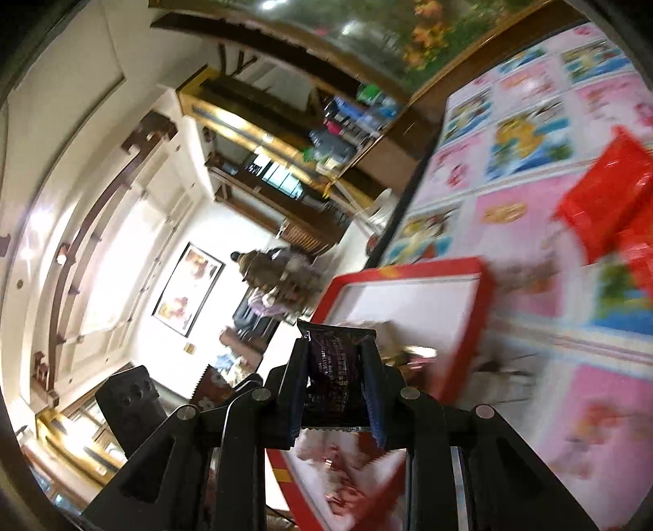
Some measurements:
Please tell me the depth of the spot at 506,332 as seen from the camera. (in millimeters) 132 mm
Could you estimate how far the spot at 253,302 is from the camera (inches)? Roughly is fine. 136 in
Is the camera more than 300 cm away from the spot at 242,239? yes
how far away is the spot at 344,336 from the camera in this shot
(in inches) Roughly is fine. 5 in
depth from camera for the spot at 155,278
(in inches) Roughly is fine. 168 in
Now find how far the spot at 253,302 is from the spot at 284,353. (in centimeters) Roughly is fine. 85 cm
